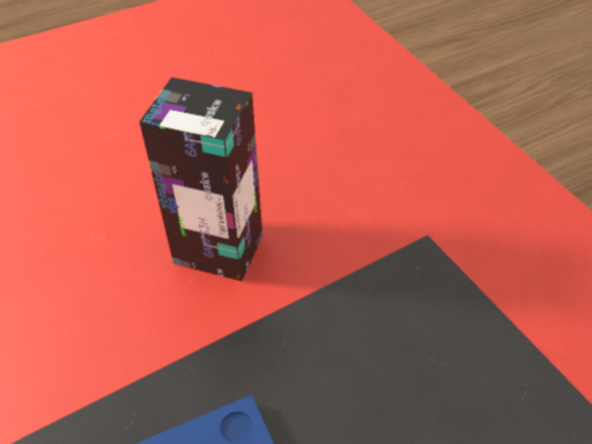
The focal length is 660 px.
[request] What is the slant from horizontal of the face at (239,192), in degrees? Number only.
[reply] 90
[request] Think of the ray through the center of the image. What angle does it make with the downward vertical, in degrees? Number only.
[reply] 42
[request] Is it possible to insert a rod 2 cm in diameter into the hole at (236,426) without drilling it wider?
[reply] Yes.
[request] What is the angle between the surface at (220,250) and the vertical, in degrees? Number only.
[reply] 0
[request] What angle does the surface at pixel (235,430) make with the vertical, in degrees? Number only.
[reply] 90
